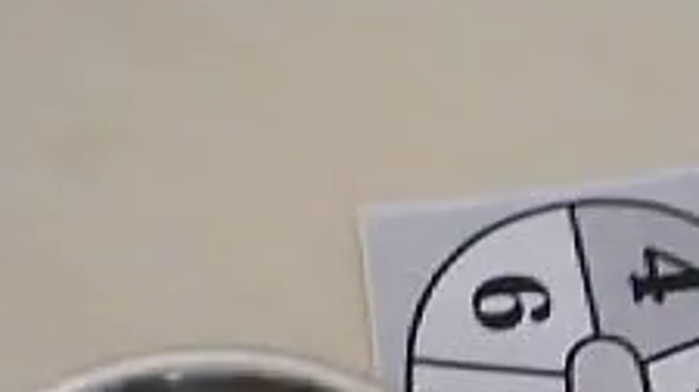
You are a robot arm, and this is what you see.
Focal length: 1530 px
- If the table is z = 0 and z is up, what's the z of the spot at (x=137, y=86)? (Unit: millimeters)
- About 0 mm.
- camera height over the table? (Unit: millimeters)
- About 388 mm.
